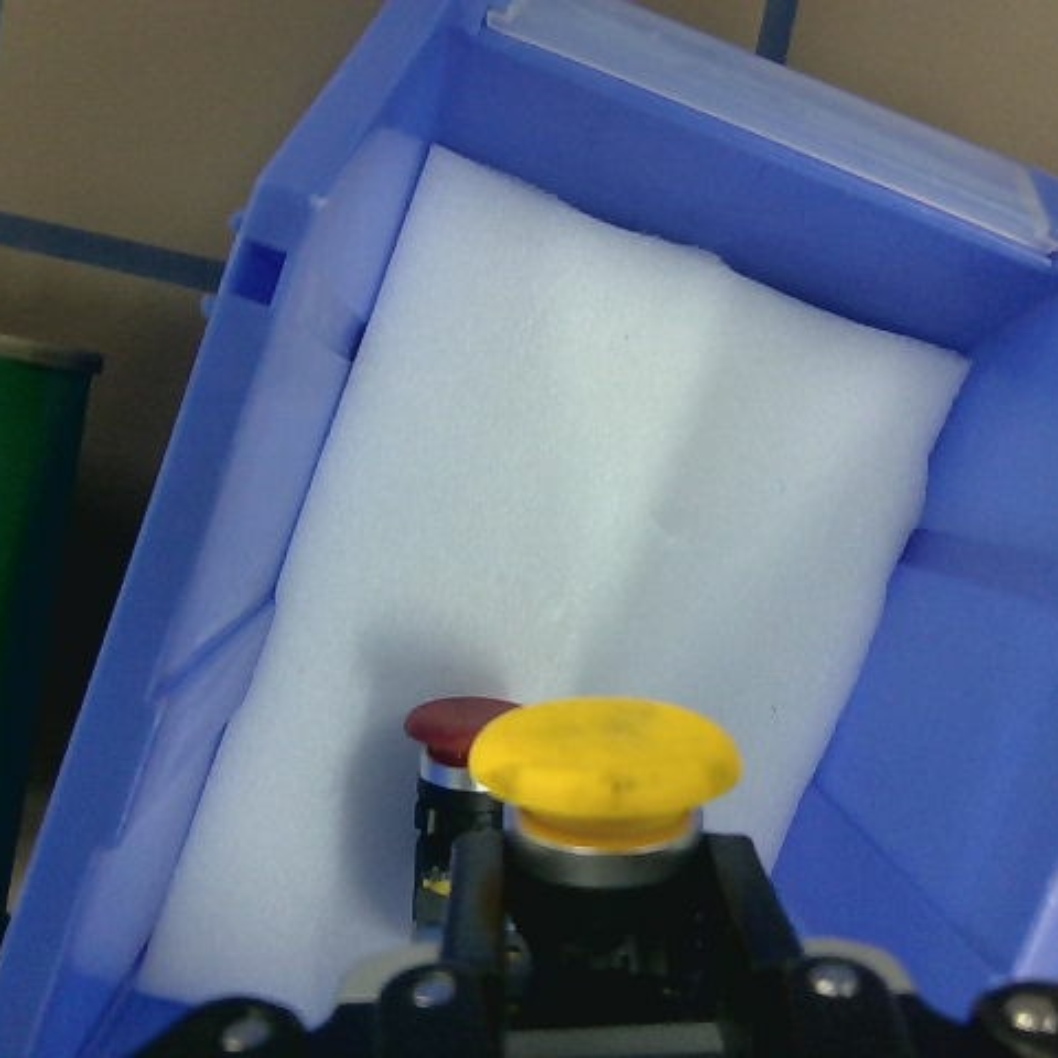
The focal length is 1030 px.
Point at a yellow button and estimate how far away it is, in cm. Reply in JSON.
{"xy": [602, 772], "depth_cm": 14.9}
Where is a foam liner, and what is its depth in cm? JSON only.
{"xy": [618, 468], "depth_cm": 30.3}
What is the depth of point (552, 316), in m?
0.296
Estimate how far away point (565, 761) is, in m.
0.152
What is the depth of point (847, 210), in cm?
27.1
